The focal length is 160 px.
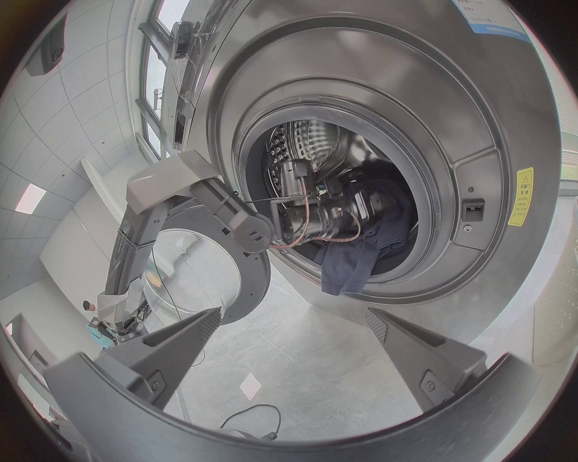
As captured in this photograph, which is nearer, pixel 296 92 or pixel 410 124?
pixel 410 124

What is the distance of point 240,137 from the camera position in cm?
19.6

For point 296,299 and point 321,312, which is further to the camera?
point 296,299

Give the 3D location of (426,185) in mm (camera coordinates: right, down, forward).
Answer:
(119, -39, 105)

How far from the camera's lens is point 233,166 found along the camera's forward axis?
266 mm

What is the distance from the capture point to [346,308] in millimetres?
419

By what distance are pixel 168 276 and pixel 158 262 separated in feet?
0.169

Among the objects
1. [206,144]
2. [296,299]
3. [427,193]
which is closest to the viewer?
[427,193]

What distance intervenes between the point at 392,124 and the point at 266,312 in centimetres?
86.3

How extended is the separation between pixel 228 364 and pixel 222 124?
925 millimetres

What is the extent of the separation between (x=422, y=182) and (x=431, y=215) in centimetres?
3.7

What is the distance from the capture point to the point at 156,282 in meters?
0.354

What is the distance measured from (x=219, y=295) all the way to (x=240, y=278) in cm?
9.6

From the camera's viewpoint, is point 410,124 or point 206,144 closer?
point 410,124

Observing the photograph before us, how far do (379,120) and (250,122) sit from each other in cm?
14.7

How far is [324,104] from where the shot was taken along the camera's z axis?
0.110 meters

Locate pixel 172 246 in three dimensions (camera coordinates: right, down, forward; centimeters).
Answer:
(-29.5, 4.1, 33.5)

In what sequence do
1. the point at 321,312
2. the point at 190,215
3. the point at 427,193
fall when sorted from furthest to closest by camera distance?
the point at 321,312, the point at 190,215, the point at 427,193

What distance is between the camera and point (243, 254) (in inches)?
14.69

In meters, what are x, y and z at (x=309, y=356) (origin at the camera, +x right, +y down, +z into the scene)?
(0.071, 0.460, 0.465)

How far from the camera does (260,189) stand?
1.032 ft

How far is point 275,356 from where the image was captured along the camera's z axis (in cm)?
52.6

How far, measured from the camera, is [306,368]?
0.429 meters
